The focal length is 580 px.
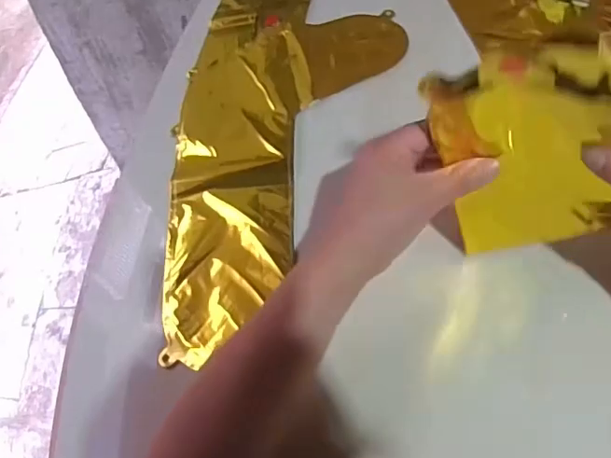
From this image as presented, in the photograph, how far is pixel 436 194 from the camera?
36.7 cm

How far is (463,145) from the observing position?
0.363 m

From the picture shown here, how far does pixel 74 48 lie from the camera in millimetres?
1243

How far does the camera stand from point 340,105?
568mm

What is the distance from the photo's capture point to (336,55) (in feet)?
1.960

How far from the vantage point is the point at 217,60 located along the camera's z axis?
63.3 cm

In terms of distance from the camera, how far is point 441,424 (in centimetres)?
38.4

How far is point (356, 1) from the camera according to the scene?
2.145ft

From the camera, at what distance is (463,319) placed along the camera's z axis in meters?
0.423
